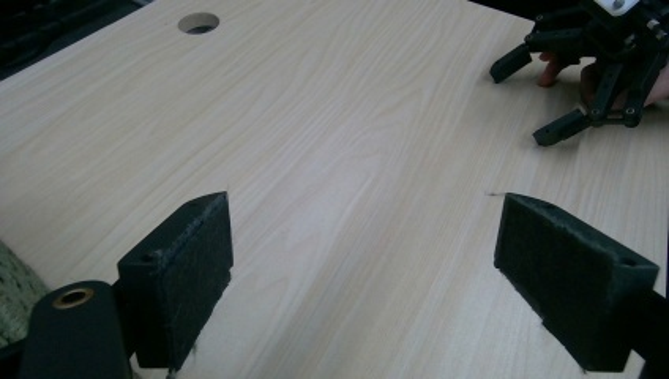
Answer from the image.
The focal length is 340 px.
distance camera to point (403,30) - 424mm.
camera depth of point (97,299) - 61mm.
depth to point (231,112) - 332mm.
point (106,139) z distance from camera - 308mm.
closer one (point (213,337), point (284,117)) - Point (213,337).
